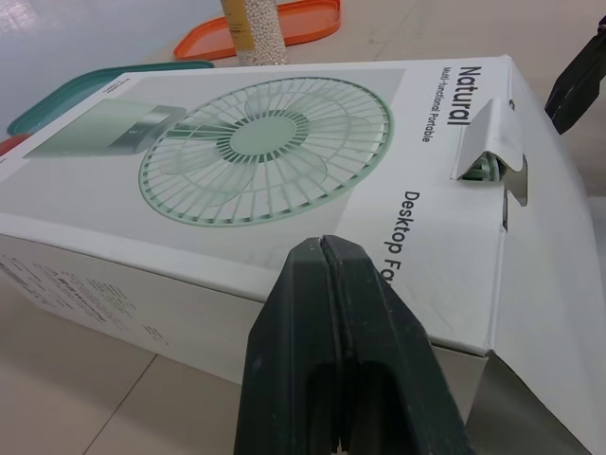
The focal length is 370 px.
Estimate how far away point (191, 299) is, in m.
0.122
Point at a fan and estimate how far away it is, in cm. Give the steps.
Position in the image: (270, 151)
Edges: (141, 190), (390, 113)
Apparent size = √((390 - 141)² + (190 - 113)²) = 261 px
Actual size ≈ 11.0 cm
Depth = focal length · actual size / apparent size = 370 · 11.0 / 261 = 15.6 cm
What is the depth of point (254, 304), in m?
0.110
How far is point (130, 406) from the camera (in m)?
0.181
